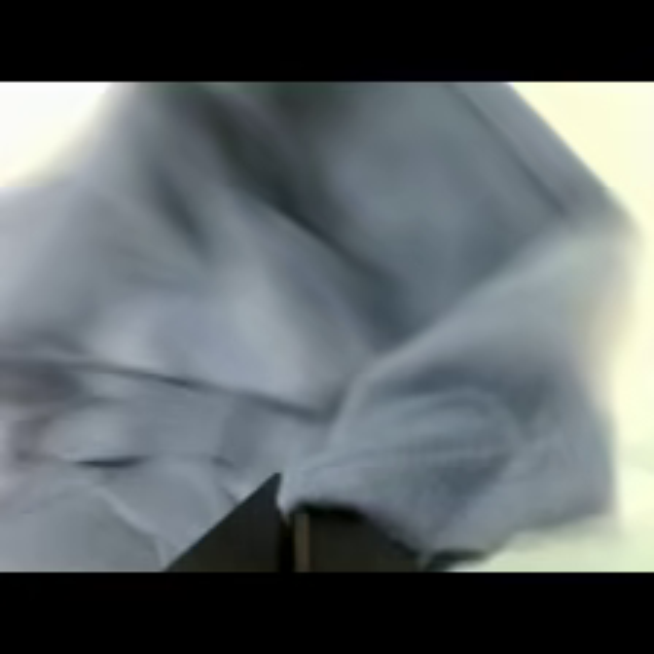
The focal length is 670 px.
- the spot at pixel x=649, y=308 z distance from camera: 18 cm
- depth of the spot at pixel x=386, y=547: 14 cm
- the spot at pixel x=632, y=284 ↔ the spot at pixel x=363, y=541 distance: 11 cm
- the spot at pixel x=617, y=366 camera depth: 19 cm
- the spot at pixel x=632, y=284 to the spot at pixel x=381, y=547 depth separation: 4 cm
- Euclidean the spot at pixel x=617, y=366–the spot at pixel x=381, y=547: 10 cm
- d(the spot at pixel x=386, y=547, the spot at pixel x=649, y=308): 10 cm
- depth reading for the spot at pixel x=348, y=515: 16 cm
